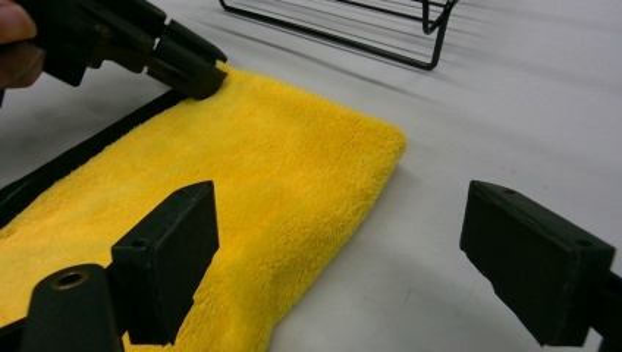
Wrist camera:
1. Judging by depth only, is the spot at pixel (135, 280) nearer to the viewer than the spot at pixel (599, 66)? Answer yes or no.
yes
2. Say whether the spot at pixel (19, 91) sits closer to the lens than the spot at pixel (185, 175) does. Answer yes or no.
no
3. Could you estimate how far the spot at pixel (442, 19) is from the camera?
0.176 m
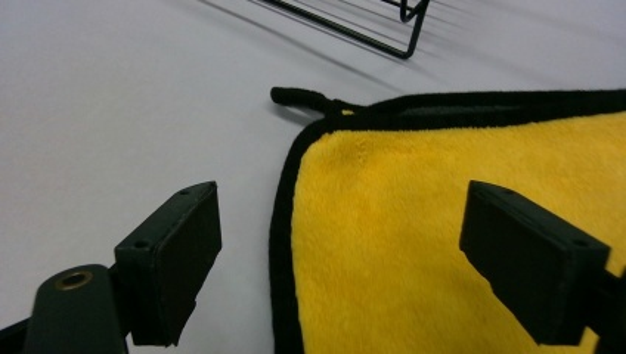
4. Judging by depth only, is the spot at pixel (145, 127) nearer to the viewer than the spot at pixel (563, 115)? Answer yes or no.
no
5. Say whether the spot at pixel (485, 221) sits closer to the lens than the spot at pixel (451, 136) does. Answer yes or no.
yes
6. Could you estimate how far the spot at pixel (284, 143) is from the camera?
0.168 m
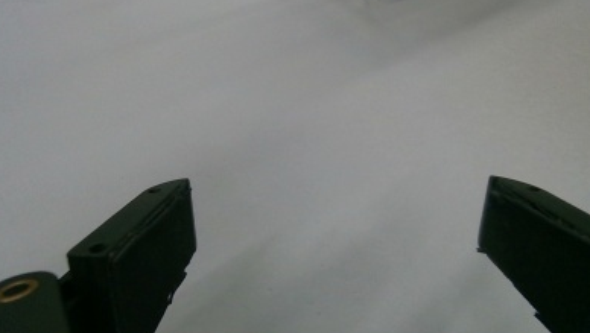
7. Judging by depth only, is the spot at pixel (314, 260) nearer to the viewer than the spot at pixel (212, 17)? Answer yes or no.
yes
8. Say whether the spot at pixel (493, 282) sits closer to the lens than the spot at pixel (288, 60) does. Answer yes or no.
yes
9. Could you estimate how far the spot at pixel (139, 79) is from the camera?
0.193 m
